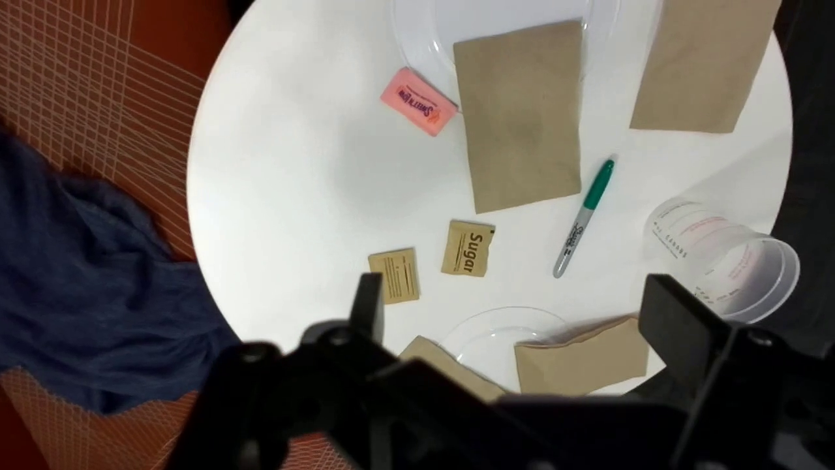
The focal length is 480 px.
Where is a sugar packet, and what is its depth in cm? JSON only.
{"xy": [468, 249], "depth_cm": 49.1}
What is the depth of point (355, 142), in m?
0.435
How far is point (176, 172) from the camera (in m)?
0.720
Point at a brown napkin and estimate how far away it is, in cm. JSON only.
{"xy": [522, 117], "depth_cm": 43.1}
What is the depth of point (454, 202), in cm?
47.0
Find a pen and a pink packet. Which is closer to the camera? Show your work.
Pen: at (582, 219), depth: about 48.2 cm
Pink packet: at (418, 103), depth: about 42.1 cm
Comparison: 42.1 < 48.2
Closer: pink packet
